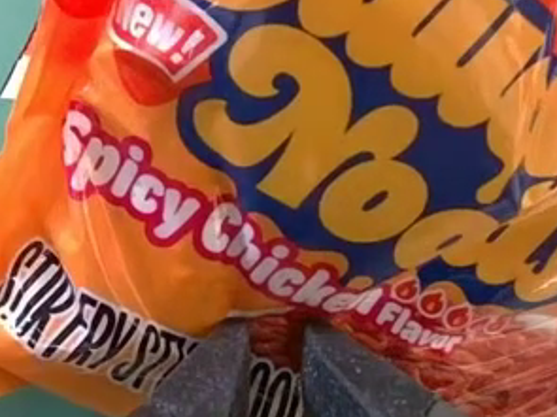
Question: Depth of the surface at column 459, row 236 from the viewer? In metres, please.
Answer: 0.091 metres.

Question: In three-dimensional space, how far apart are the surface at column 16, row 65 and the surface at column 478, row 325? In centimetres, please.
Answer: 8.8 centimetres.

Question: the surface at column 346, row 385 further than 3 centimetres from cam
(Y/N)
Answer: Y.

